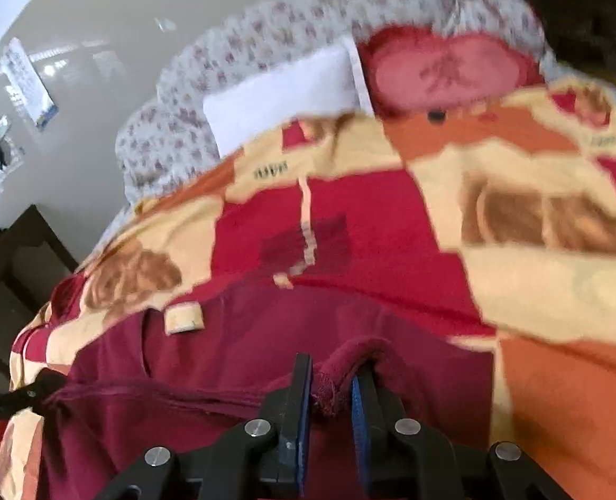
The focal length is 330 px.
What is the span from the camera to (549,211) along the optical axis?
0.241 metres

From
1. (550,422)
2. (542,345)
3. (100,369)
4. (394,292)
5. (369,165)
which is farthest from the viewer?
(369,165)

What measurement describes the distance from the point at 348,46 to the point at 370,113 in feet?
0.584

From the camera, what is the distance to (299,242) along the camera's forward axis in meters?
0.353

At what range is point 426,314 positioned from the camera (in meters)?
0.187

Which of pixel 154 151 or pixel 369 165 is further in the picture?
pixel 154 151

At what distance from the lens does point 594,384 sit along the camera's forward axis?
0.380 ft

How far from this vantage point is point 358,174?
376 millimetres

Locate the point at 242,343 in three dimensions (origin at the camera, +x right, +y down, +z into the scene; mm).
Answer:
(-43, 60, 201)

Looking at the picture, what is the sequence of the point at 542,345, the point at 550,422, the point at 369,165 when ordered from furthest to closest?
the point at 369,165 → the point at 542,345 → the point at 550,422

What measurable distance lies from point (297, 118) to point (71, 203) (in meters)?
1.455

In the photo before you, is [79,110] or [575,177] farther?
[79,110]

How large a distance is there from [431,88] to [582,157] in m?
0.390

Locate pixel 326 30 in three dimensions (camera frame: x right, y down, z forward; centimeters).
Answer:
(3.8, -55.0, 68.0)

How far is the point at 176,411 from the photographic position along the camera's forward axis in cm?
17.7

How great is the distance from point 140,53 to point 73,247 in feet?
3.858

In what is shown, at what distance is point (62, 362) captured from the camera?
31.2 cm

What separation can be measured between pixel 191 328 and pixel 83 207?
61.84 inches

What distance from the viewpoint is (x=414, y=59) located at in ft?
2.051

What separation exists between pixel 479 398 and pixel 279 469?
4.52 inches

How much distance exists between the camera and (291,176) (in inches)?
16.39

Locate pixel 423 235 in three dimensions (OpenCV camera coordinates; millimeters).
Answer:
(101, -14, 275)

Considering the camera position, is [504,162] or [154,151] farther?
[154,151]
